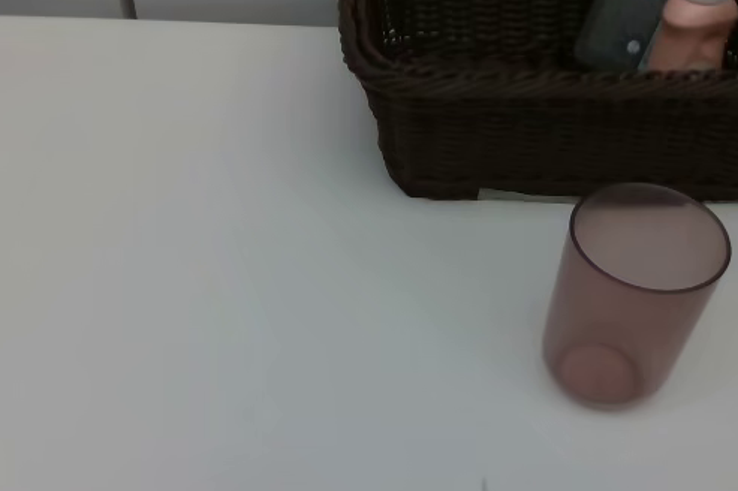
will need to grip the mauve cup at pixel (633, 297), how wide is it 6.6cm
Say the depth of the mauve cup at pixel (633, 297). 37.8cm
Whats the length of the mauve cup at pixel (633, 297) 10.8cm
